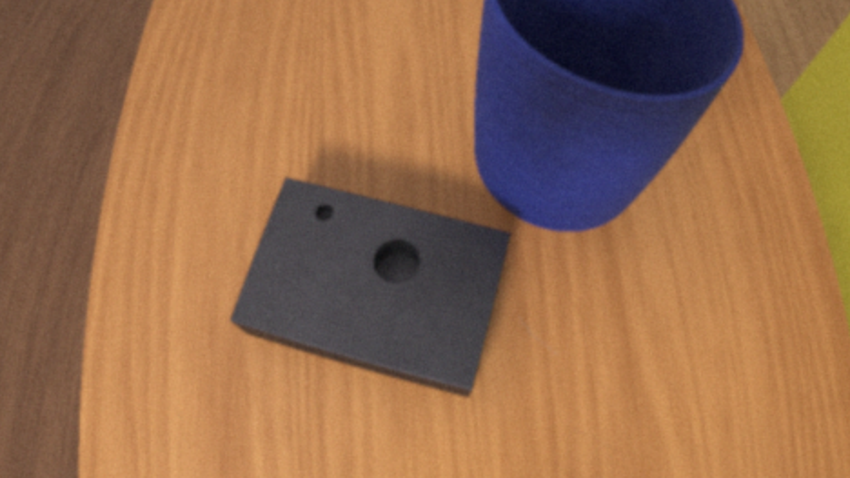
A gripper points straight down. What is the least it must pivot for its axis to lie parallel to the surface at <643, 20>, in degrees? 1 deg
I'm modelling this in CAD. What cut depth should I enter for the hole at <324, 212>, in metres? 0.007 m
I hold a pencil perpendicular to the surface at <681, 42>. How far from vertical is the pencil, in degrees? 89 deg
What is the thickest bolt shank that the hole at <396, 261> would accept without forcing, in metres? 0.021 m
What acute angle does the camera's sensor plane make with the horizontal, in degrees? 23 deg
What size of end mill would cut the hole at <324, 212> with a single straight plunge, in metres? 0.009 m
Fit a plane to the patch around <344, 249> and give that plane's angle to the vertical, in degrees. 90 deg
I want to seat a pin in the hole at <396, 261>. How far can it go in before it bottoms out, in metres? 0.017 m
